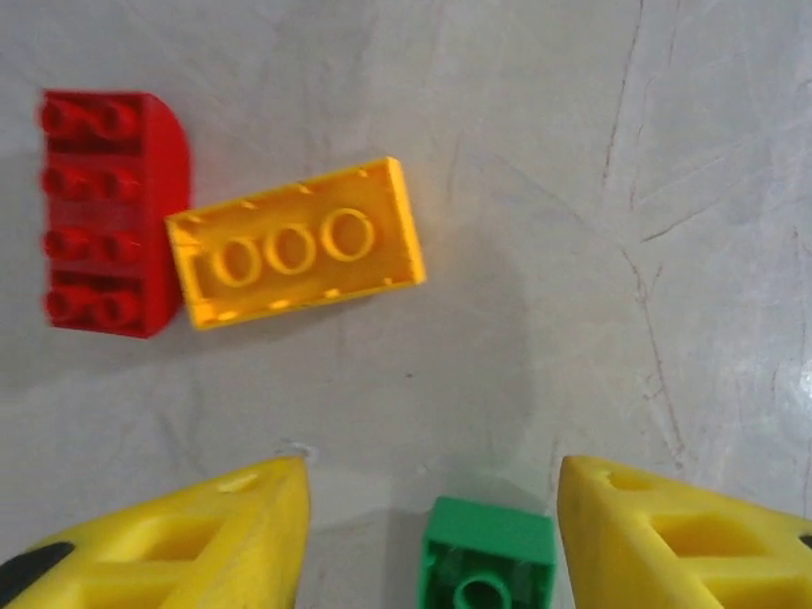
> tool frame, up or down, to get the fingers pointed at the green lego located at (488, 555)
down
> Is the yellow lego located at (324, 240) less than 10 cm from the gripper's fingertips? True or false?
true
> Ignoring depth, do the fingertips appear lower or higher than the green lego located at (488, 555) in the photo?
higher
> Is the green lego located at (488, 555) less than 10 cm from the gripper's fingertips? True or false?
true
